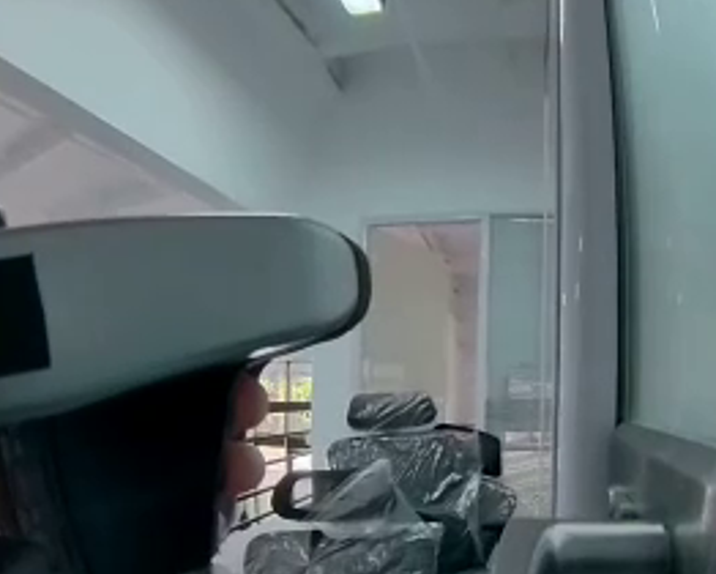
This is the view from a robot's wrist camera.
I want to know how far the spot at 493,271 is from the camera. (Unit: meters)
around 3.137 m
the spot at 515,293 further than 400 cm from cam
nope
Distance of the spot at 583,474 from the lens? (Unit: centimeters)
around 18.7 cm
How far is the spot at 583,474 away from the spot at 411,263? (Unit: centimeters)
around 337.5 cm
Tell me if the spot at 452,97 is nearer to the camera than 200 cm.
nope
